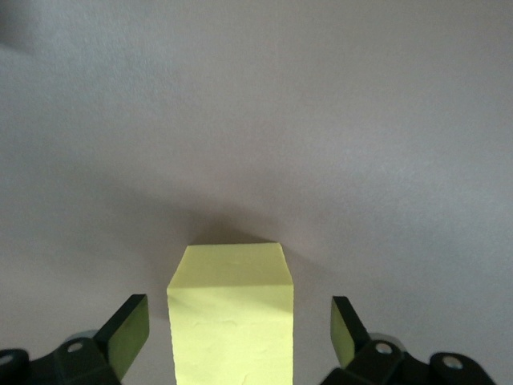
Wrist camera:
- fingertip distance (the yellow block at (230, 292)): 1.9 centimeters
